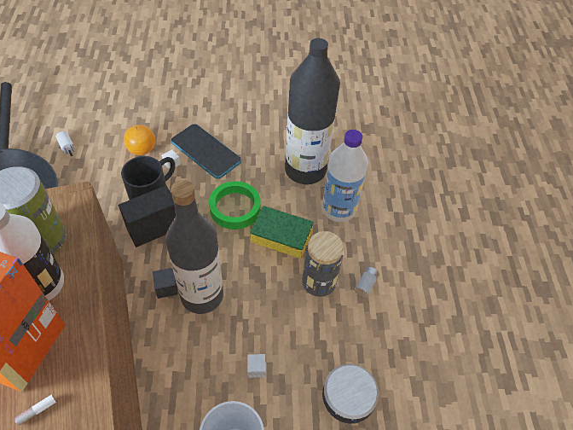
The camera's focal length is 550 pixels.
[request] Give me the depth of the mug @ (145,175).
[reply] Somewhere near 107.4 centimeters.
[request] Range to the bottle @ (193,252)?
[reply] I'd estimate 78.4 centimeters.
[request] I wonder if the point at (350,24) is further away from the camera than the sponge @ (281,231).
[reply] yes
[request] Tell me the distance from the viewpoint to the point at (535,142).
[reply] Close to 121.1 centimeters.
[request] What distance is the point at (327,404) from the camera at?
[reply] About 83.7 centimeters from the camera.
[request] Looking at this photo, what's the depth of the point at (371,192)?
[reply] It's about 111.0 centimeters away.
